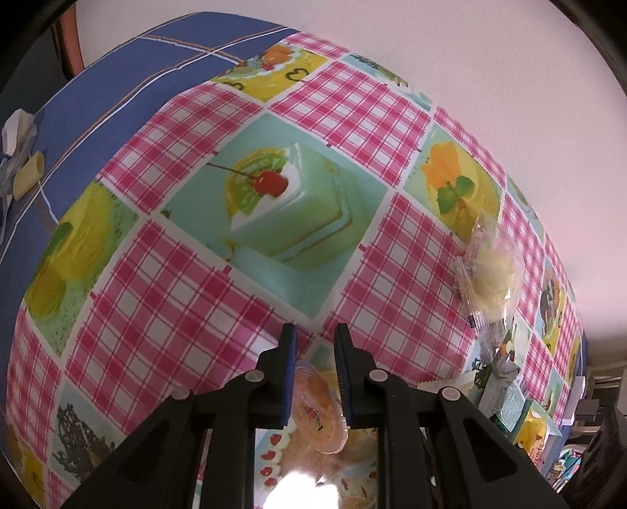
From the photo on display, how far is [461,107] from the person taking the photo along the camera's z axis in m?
0.203

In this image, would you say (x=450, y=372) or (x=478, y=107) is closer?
(x=450, y=372)

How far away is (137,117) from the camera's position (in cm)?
13.0

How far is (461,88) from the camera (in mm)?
183

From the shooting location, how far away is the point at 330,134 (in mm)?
168

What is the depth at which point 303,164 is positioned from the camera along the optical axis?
15.5 centimetres

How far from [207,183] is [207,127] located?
0.052 metres

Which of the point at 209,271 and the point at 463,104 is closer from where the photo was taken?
the point at 209,271

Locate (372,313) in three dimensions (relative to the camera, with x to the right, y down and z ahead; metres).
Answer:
(0.037, 0.027, 0.144)

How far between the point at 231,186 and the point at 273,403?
0.124 metres

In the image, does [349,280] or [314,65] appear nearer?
[349,280]

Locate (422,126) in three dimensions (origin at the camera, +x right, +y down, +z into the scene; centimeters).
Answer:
(11.2, -14.5, 19.5)

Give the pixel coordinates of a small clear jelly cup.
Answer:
(318, 411)

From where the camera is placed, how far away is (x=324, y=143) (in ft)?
0.537

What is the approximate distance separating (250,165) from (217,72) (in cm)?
13.1

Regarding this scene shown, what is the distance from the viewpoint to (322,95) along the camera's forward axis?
7.01 inches

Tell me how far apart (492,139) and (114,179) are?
39.2 centimetres

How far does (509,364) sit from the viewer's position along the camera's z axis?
0.150 metres
